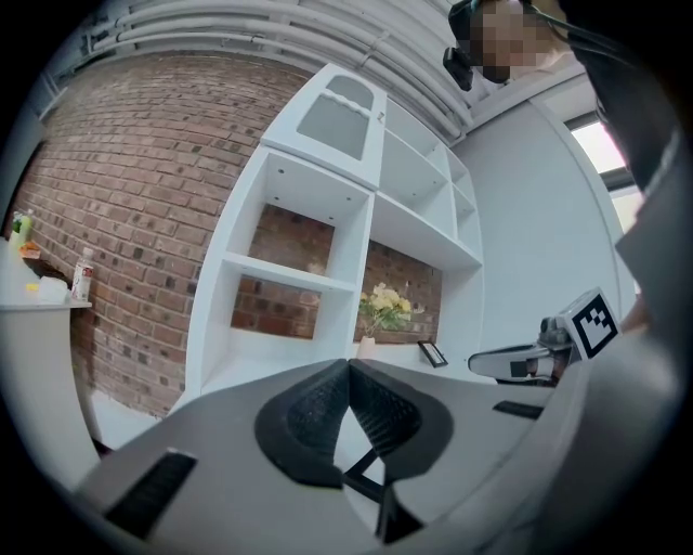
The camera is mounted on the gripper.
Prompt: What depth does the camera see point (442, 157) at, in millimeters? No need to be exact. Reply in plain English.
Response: It's about 659 millimeters away.

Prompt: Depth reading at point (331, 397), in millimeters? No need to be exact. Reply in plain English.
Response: That's 82 millimeters.

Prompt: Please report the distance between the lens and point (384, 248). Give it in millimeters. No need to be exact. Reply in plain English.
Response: Somewhere near 790 millimeters.

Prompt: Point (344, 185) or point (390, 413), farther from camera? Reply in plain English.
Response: My answer is point (344, 185).

